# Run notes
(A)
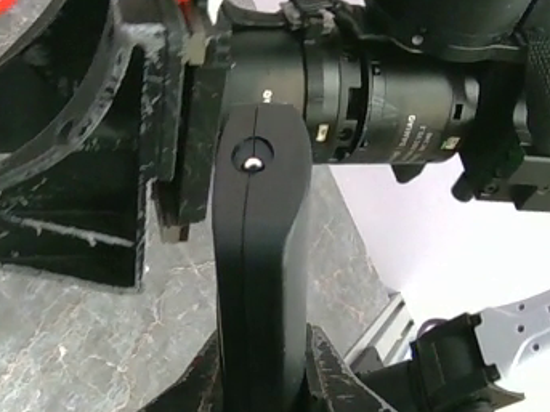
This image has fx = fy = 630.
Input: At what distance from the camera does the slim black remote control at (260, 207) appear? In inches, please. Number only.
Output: 3.2
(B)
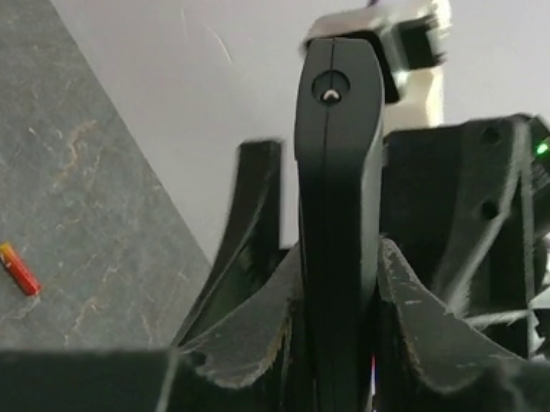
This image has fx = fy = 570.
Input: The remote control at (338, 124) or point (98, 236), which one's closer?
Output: remote control at (338, 124)
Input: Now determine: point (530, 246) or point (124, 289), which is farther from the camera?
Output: point (124, 289)
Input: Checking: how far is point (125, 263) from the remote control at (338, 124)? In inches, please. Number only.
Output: 21.3
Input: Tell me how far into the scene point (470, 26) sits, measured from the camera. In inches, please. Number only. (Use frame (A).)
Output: 8.2
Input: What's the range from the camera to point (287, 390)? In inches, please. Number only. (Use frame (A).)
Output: 3.8
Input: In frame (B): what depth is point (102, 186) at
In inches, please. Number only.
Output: 25.1
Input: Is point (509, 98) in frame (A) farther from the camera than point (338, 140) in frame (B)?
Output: yes
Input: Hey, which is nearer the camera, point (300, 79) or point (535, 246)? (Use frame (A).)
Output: point (300, 79)
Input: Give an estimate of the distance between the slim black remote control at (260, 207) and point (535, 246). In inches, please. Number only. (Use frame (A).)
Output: 31.2
